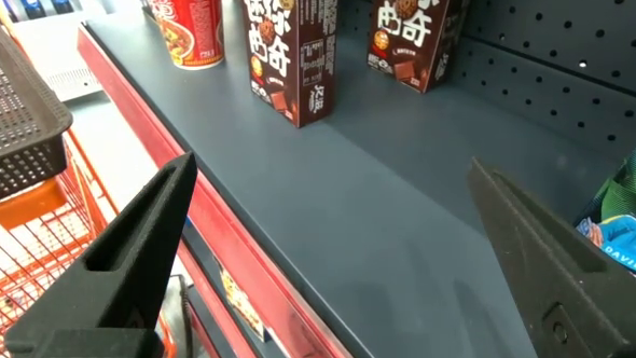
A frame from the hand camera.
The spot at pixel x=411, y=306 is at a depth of 203 mm.
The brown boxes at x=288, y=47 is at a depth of 283 mm.
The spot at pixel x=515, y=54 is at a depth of 354 mm.
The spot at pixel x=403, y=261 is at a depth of 222 mm.
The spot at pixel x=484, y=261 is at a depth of 224 mm.
